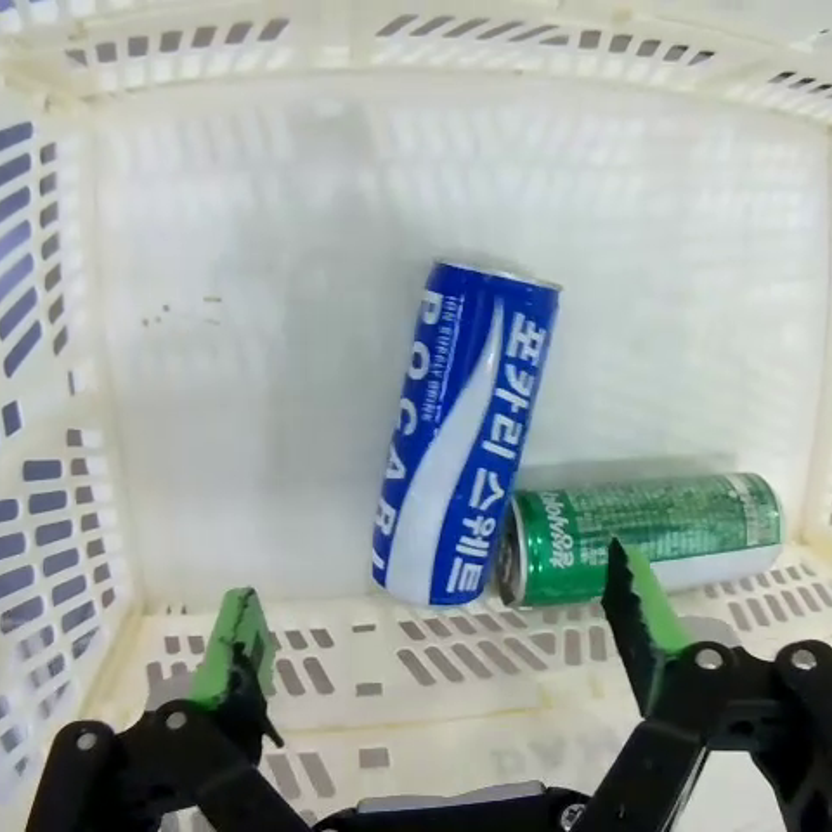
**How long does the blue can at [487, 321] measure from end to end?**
about 5.1 in

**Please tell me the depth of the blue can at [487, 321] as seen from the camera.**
about 8.4 in

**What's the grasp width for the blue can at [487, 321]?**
about 1.8 in

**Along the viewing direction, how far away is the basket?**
about 9.4 in

